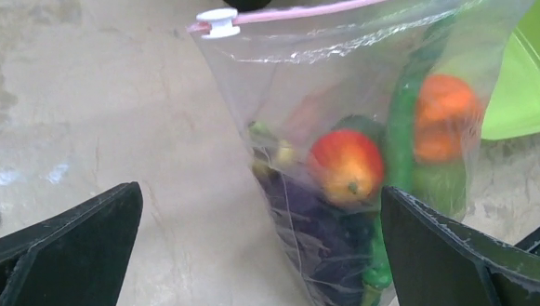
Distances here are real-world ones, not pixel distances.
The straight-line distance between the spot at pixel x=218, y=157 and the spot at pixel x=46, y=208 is 15.1 cm.
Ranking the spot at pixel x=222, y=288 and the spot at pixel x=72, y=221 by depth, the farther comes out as the spot at pixel x=222, y=288.
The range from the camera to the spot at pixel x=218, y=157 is 39.5 cm.
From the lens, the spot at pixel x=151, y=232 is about 34.7 cm away.
